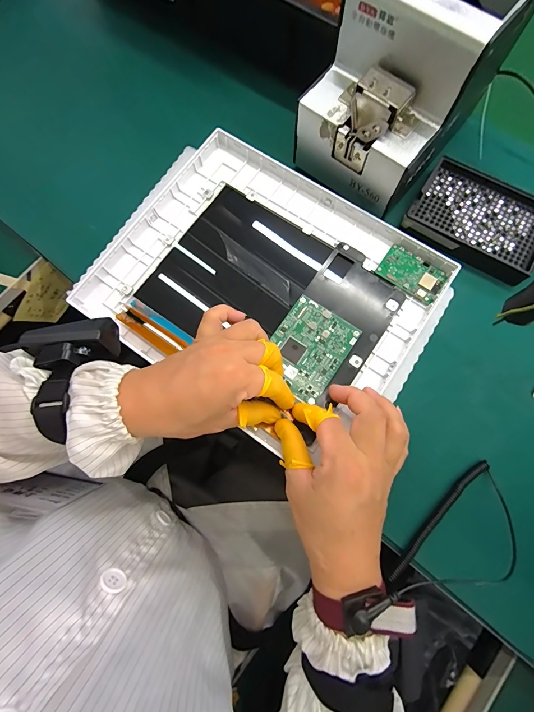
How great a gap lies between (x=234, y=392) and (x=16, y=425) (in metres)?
0.160

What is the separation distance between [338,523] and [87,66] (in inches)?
31.86

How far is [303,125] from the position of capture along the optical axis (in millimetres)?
330

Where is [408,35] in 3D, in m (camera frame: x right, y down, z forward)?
(0.113, -0.257, 0.255)

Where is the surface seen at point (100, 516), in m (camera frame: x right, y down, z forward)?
(-0.144, 0.139, 0.276)

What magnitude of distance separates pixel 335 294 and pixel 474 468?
0.689 feet

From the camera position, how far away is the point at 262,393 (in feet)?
0.791

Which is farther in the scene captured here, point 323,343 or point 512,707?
point 512,707

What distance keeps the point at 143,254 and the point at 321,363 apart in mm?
223

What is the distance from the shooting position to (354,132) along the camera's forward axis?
29.4 cm

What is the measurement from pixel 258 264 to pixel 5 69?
75.7cm

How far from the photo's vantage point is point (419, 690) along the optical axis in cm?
50.5

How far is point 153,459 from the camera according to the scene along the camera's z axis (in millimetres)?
464

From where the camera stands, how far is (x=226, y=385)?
22.7cm

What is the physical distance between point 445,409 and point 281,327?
183 millimetres

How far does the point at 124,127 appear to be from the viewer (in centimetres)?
66.8

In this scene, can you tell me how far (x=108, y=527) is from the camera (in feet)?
0.899

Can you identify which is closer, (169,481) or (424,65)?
(424,65)

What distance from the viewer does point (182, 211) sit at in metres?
0.355

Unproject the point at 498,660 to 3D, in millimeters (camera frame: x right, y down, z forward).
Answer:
(221, 292, 305)

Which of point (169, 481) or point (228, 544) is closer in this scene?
point (228, 544)

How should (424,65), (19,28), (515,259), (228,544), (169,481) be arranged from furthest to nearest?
(19,28) → (169,481) → (228,544) → (515,259) → (424,65)

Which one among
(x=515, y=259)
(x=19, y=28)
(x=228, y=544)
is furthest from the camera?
(x=19, y=28)
